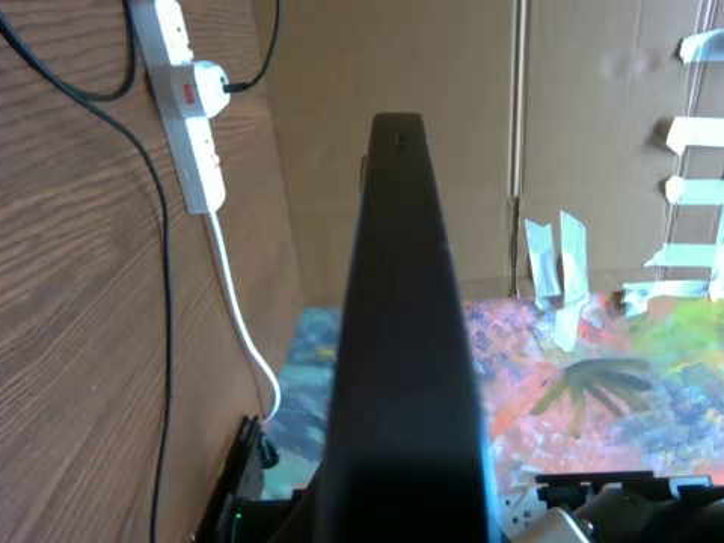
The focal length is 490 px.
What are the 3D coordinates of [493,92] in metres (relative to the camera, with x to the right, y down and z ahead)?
(0.233, -0.315, 0.846)

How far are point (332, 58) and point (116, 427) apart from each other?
678 millimetres

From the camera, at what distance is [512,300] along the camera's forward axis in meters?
1.027

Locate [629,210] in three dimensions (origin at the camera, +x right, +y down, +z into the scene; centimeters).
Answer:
(52.7, -12.0, 92.2)

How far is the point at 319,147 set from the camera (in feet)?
3.001

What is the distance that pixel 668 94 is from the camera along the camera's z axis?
2.702 ft

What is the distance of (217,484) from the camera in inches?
22.51

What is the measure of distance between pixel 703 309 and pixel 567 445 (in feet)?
1.535

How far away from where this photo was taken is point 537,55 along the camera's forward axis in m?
0.814

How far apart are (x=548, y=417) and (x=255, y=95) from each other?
96.6 centimetres

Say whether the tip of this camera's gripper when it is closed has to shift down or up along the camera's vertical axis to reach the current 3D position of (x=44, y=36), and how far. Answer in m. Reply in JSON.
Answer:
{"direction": "up", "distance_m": 0.192}

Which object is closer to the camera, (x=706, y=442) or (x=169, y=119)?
(x=169, y=119)

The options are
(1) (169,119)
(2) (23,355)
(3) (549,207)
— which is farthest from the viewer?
(3) (549,207)

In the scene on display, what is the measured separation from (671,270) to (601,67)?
1.483ft

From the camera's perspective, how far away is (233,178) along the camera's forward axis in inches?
26.77

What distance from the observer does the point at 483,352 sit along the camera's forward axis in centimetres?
109.0

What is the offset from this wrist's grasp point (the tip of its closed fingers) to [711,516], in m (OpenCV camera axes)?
(0.154, 0.079, 0.117)

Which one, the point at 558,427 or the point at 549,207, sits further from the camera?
the point at 558,427

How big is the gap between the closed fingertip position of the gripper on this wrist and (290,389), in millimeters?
1077

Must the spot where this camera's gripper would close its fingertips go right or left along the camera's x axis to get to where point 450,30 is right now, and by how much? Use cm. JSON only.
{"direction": "right", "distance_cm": 14.2}

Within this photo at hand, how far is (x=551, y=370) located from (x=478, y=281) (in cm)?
29.9

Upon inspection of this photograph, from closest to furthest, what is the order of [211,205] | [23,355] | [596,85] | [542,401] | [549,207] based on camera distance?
[23,355], [211,205], [596,85], [549,207], [542,401]

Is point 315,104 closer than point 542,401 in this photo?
Yes

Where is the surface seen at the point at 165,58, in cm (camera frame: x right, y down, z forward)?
(-18.2, -19.9, 47.0)

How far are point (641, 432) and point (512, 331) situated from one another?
1.552 ft

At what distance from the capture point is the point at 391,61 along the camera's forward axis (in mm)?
838

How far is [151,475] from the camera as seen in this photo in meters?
0.442
